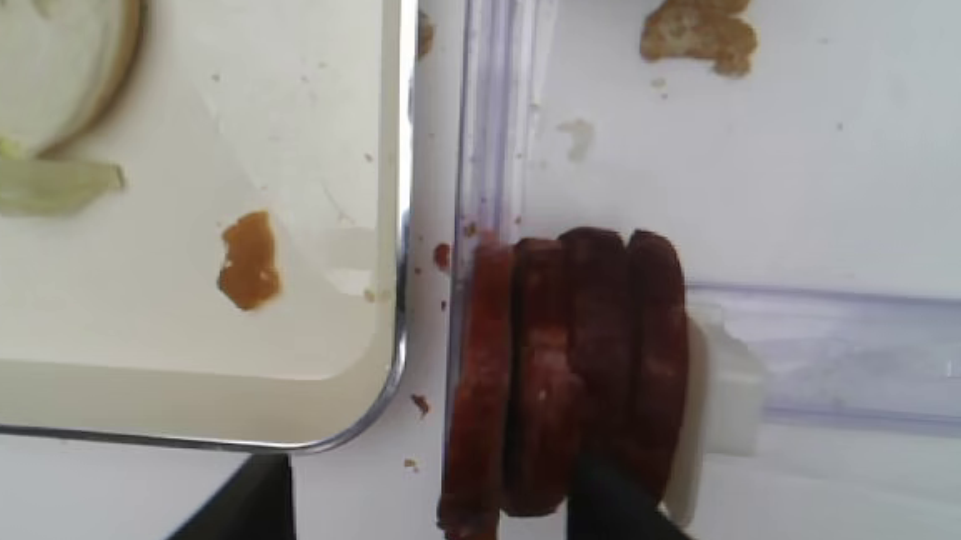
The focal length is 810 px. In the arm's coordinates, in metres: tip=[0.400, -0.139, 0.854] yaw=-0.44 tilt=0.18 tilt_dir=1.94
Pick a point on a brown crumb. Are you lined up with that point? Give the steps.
Brown crumb: at (697, 24)
Where the gripper would land: (446, 403)
Offset right in the image ≈ 0.050 m
Offset up in the image ≈ 0.069 m
Image right, in the arm's axes = (cos(yaw), sin(yaw)) = (cos(-0.44), sin(-0.44)) = (0.905, -0.426)
Image up, in the arm's axes = (-sin(yaw), cos(yaw)) = (0.426, 0.905)
Move = offset right × image right + offset up × image up = 0.050 × (0.905, -0.426) + 0.069 × (0.426, 0.905) = (0.075, 0.041) m
New position = tip + move = (0.400, -0.139) + (0.075, 0.041) = (0.475, -0.098) m
Length of the move = √(0.075² + 0.041²) = 0.085 m
Lined up (within 0.02 m)? 0.085 ≥ 0.02, so no
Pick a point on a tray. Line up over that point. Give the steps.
Tray: at (89, 324)
Where the gripper would land: (446, 403)
Offset right in the image ≈ -0.104 m
Offset up in the image ≈ -0.009 m (measured parallel to the ground, though from here the point appears above the landing spot)
Image right, in the arm's axes = (cos(yaw), sin(yaw)) = (cos(-0.44), sin(-0.44)) = (0.905, -0.426)
Image up, in the arm's axes = (-sin(yaw), cos(yaw)) = (0.426, 0.905)
Move = offset right × image right + offset up × image up = -0.104 × (0.905, -0.426) + (-0.009) × (0.426, 0.905) = (-0.098, 0.036) m
New position = tip + move = (0.400, -0.139) + (-0.098, 0.036) = (0.302, -0.103) m
Length of the move = √((-0.098)² + 0.036²) = 0.104 m
Lined up before the move (within 0.02 m)? 0.104 ≥ 0.02, so no
